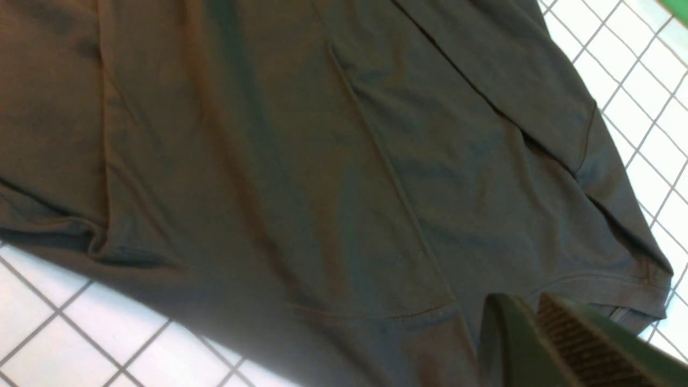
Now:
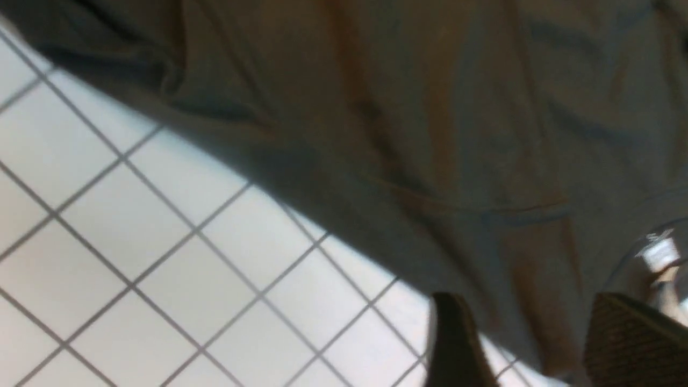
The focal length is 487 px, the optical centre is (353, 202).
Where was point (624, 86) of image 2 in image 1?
[485, 202]
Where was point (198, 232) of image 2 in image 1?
[124, 371]
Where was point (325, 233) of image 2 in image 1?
[241, 358]
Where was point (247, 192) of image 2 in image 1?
[168, 328]
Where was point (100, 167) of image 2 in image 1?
[37, 321]
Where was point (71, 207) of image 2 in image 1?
[11, 358]
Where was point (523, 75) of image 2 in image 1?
[397, 203]
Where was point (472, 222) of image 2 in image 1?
[373, 330]
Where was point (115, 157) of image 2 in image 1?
[50, 311]
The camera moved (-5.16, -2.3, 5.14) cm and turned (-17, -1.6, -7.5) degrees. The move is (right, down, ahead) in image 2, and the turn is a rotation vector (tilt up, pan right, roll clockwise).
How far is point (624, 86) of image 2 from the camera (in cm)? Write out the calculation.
Same point in image 1: (485, 202)
Lens distortion: small
Without the rotation = (485, 202) rotated by (17, 1.6, 7.5) degrees = (514, 72)
Parallax in x = 514 - 624 = -110 px
Pixels from centre = 514 - 353 = 161 px
Depth = (focal length × move right - pixels from centre × move ahead) / parallax = (487 × (-5.16) - 161 × 5.14) / (-110) = (-2512.92 - 827.54) / (-110) = -3340.46 / (-110) = 30.4 cm
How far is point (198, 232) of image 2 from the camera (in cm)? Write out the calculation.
Same point in image 1: (124, 371)
Lens distortion: small
Without the rotation = (124, 371) rotated by (17, 1.6, 7.5) degrees = (141, 191)
Parallax in x = 141 - 198 = -57 px
Pixels from centre = 141 - 353 = -212 px
Depth = (focal length × move right - pixels from centre × move ahead) / parallax = (487 × (-5.16) - (-212) × 5.14) / (-57) = (-2512.92 - (-1089.68)) / (-57) = -1423.24 / (-57) = 25.0 cm
